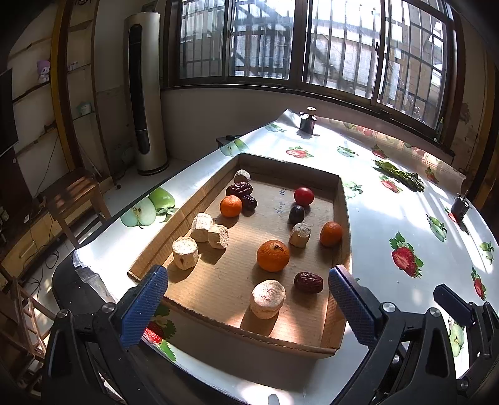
Measure the largest at (273,255) to the red tomato at (303,196), straight line. Tell me briefly.
About 0.131 meters, straight-line.
How much is the width of the largest? Tell me briefly.
Roughly 0.035 meters.
Can you measure the shallow cardboard tray at (341,212) to the dark plum at (296,213)? Tell me briefly.
Approximately 0.073 meters.
